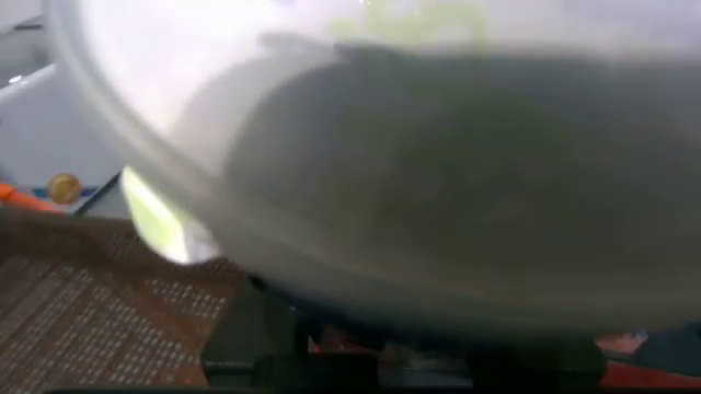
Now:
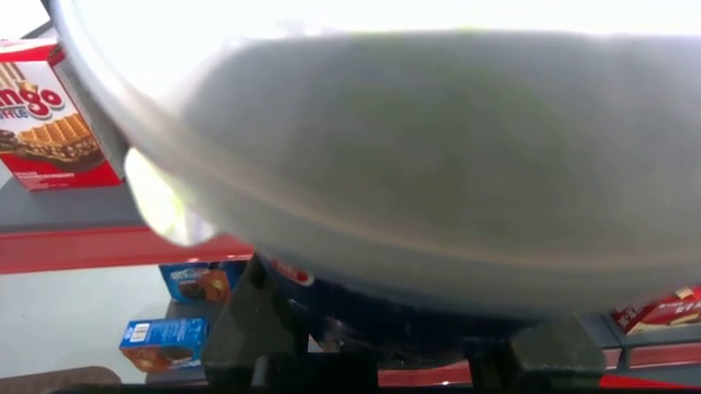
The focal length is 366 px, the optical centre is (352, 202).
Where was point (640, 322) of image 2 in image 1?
out of view
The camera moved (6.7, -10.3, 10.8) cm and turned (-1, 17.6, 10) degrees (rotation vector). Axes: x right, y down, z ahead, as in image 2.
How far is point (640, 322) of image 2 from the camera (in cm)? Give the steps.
Same point in image 1: out of view, so can't triangulate
Depth ≈ 68.4 cm
